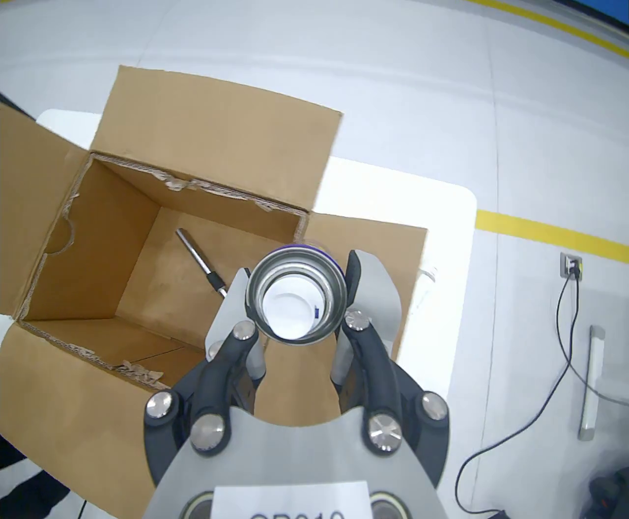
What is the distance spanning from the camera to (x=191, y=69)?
126.3 cm

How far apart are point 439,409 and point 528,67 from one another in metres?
2.11

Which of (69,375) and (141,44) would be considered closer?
(69,375)

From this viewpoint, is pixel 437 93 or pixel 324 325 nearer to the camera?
pixel 324 325

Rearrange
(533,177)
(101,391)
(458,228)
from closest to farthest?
(101,391) < (458,228) < (533,177)

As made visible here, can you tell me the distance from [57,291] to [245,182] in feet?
0.97

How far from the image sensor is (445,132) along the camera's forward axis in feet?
3.70

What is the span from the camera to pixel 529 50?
4.086 ft

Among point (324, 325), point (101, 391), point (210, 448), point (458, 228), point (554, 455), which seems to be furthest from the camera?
point (554, 455)

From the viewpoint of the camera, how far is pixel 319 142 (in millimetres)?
267

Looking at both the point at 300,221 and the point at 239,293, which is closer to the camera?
the point at 239,293

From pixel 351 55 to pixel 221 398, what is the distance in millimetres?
1713

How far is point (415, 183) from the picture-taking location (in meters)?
0.44

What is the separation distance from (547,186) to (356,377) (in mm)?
1580

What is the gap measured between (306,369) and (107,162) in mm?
362

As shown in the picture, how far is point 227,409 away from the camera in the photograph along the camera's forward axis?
6.5 cm

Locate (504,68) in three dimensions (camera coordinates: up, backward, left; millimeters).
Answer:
(1139, -1218, -1156)

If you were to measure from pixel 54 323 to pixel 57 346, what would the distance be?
84 millimetres

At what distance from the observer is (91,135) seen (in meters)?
0.48

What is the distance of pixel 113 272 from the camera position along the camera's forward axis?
15.00 inches

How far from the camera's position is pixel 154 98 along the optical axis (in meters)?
0.28

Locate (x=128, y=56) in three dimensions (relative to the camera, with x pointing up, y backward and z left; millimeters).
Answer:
(1269, -1306, 1088)

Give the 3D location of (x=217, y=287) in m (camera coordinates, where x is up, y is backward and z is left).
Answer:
(-0.043, -0.395, 0.150)
